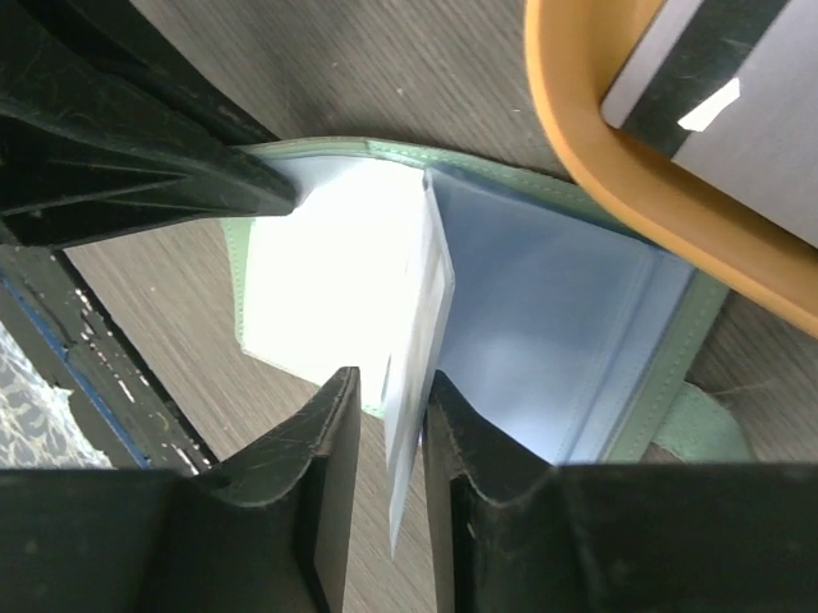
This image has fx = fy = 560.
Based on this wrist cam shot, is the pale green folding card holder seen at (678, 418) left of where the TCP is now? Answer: No.
